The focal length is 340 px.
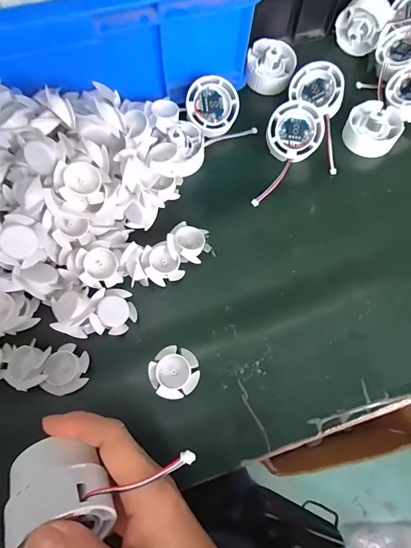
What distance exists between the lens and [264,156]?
1.188 ft

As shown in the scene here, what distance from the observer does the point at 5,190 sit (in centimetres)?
28.6

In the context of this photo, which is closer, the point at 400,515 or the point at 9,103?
the point at 9,103

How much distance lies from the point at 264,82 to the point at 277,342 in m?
0.285

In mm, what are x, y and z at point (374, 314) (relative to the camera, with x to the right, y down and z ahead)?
(152, 36, 304)

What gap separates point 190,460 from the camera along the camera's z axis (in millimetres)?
167

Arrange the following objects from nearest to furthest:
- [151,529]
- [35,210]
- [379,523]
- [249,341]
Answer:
[151,529], [35,210], [249,341], [379,523]

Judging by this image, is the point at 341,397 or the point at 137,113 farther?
the point at 137,113

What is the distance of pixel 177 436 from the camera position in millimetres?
275

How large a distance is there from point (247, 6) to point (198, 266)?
9.50 inches

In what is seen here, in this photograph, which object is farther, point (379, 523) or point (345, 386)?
point (379, 523)

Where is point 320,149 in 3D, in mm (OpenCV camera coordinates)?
(120, -129, 351)

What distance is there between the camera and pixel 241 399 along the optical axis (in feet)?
0.930

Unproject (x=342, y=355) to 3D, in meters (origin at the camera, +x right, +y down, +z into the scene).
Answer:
(0.118, 0.071, 0.293)

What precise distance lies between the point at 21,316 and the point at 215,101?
0.280 m

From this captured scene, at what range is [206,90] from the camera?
13.73 inches

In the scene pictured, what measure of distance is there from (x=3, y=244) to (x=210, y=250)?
0.561ft

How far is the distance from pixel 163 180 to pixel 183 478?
0.261 m

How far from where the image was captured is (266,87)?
381mm

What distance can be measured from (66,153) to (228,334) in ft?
0.657

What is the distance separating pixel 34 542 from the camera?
159 millimetres

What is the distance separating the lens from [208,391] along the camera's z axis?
28.5 centimetres

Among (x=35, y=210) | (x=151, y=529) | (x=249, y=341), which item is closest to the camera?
(x=151, y=529)
